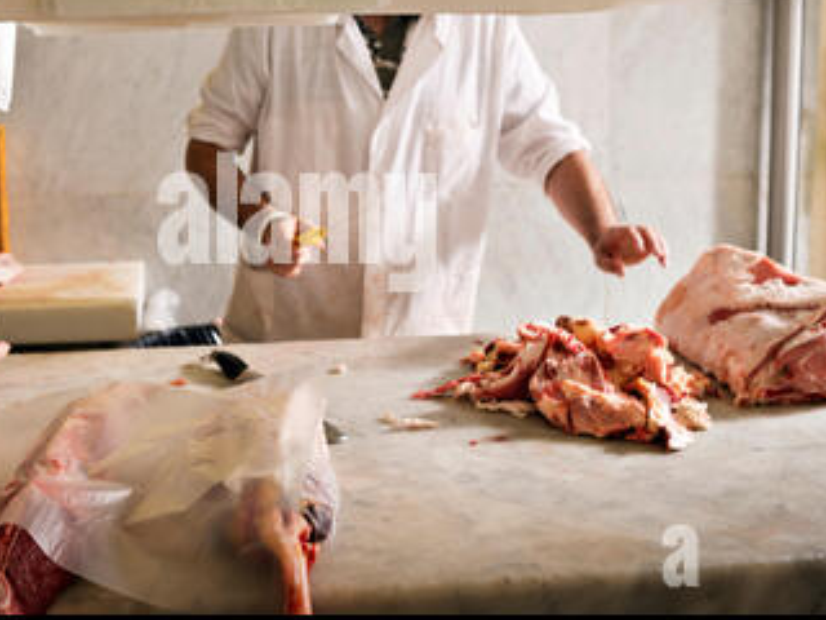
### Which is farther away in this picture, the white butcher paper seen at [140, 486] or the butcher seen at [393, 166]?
The butcher, I'd say.

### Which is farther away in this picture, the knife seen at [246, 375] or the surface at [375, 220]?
The surface at [375, 220], I'd say.

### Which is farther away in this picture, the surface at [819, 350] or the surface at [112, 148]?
The surface at [112, 148], I'd say.

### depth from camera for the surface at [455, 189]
That's 2.63 m.

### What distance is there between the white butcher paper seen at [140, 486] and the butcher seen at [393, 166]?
About 1.14 m.

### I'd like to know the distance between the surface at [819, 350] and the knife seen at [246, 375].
roughly 0.78 m

